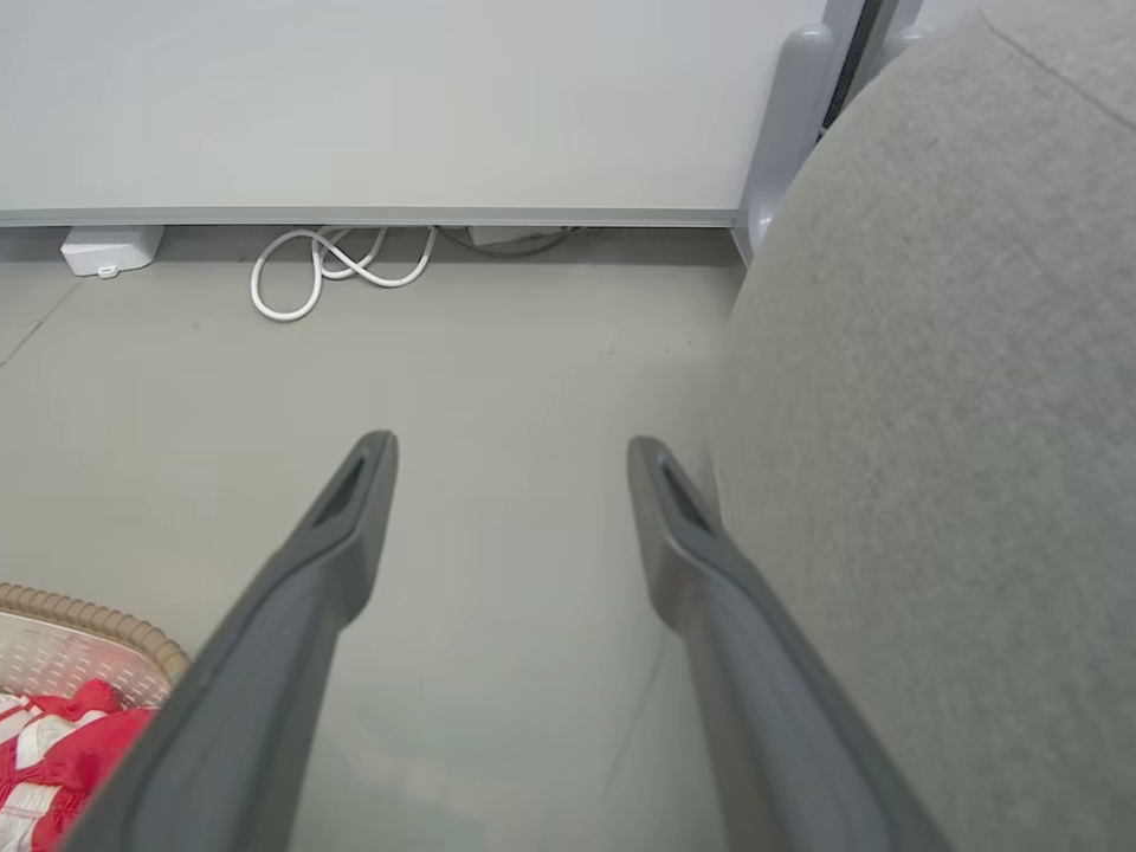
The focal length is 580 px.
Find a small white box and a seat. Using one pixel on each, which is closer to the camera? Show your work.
Small white box: pixel (107, 249), depth ≈ 64.6 cm
Seat: pixel (1006, 413), depth ≈ 12.5 cm
Depths: 12.5 < 64.6
Closer to the camera: seat
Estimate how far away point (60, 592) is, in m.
0.412
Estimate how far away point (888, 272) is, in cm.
17.3
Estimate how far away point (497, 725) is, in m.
0.352
